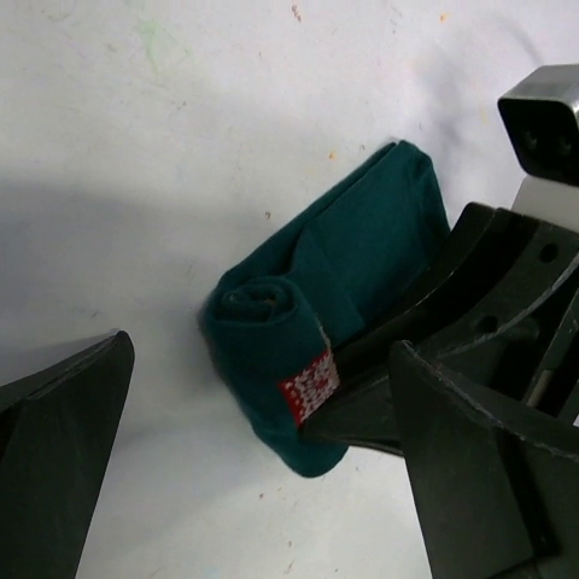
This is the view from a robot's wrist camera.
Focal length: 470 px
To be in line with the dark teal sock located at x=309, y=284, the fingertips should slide 1.9 centimeters right.
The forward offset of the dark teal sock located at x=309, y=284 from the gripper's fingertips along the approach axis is 4.5 centimeters.
